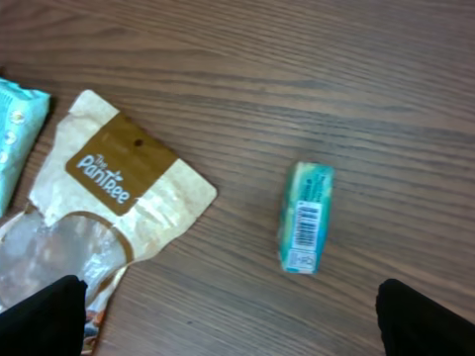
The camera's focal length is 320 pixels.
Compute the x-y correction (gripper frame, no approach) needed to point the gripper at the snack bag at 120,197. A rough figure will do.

left: 4 inches, down: 2 inches

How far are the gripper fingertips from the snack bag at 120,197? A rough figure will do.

7 inches

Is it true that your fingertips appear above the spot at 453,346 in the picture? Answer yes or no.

yes

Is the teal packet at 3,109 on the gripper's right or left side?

left

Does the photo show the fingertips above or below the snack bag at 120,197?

below

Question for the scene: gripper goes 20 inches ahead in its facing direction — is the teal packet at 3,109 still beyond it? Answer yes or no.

no

